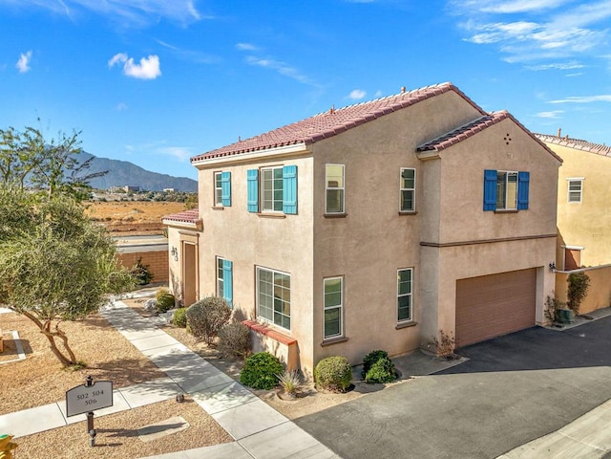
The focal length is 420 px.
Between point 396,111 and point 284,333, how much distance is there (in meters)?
7.80

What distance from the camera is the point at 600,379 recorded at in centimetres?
1223

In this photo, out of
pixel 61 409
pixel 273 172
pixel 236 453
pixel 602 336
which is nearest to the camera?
pixel 236 453

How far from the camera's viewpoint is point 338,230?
39.6 feet

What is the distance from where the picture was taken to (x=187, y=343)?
15133mm

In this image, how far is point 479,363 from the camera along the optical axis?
43.7 feet

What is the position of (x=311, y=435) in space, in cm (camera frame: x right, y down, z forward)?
(14, 450, 909)

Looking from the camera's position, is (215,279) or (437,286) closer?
(437,286)

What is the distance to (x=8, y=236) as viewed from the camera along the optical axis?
11062mm

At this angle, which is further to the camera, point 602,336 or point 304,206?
point 602,336

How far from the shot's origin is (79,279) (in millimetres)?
10828

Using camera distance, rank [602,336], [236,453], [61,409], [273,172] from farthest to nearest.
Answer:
[602,336] > [273,172] > [61,409] > [236,453]

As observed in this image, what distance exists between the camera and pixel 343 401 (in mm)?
10742

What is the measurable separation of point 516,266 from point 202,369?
12.3 metres

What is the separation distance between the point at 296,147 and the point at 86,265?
650 centimetres

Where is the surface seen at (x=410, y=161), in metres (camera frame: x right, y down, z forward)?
(3.44, -2.25, 13.66)

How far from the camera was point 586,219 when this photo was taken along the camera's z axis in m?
23.1

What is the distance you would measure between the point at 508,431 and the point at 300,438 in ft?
15.3

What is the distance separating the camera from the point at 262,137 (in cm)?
1777

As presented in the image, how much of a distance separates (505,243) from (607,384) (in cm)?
557

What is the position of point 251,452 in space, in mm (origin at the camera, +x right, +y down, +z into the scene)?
(-1094, 4521, 8422)

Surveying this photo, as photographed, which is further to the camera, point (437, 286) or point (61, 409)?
point (437, 286)

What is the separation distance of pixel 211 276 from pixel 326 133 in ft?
28.6
